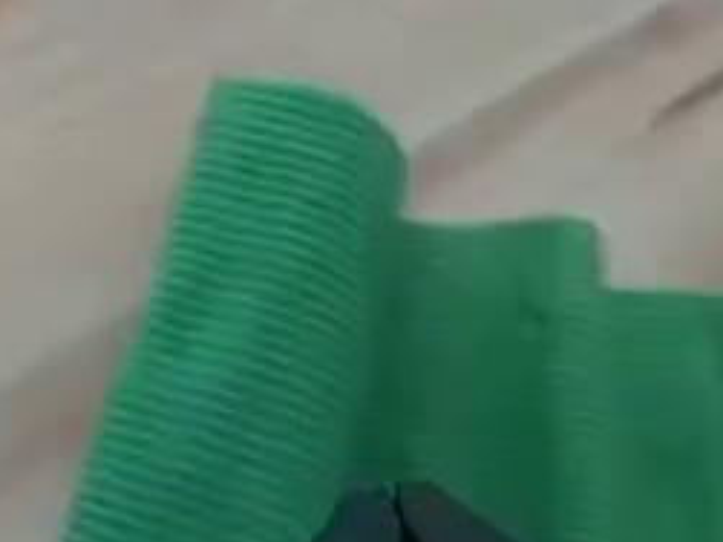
Operator: How far from the camera would you say the bandage @ [519, 454] is (centimetres)? Tell me briefly.
Robot: The depth is 20.2 cm.
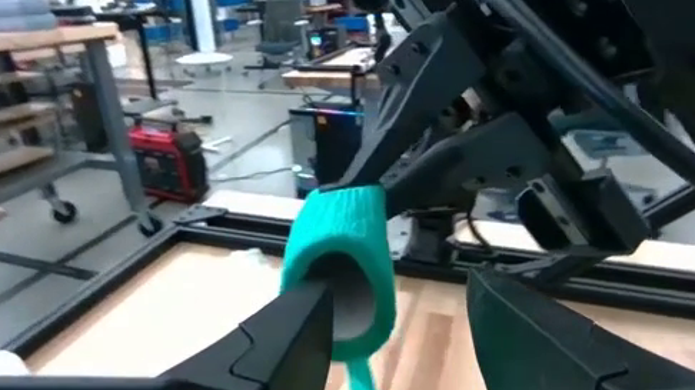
Operator: How far from the camera would you say the surface at [316, 269] is (centimetres)? Tell me briefly.
Robot: The depth is 12.3 cm.
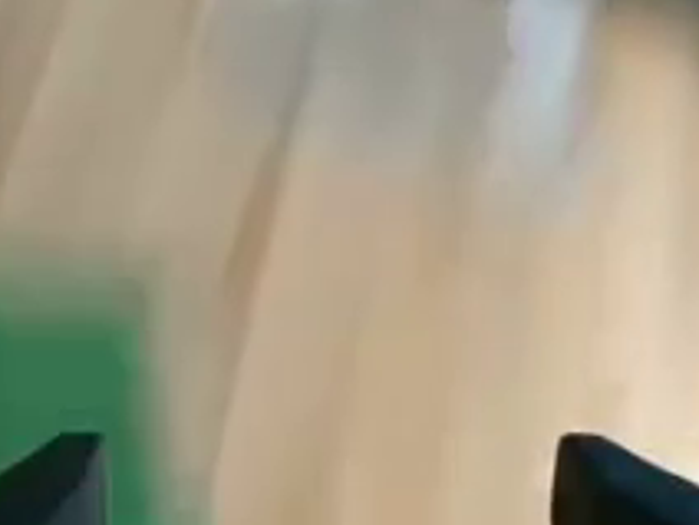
Operator: How far from the camera would you say the surface at [380, 288] is (centimetres)? Tell me briefly.
Robot: The depth is 35.6 cm.
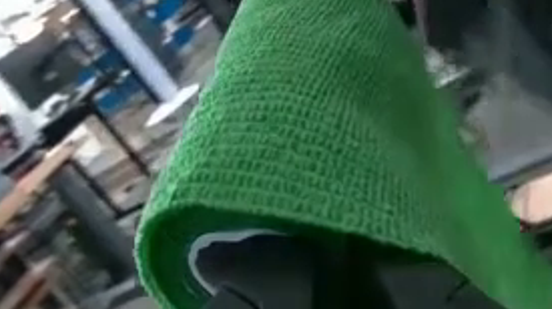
Operator: How far from the camera would you say the surface at [89, 265] is (centimetres)? Tell me briefly.
Robot: The depth is 295.8 cm.
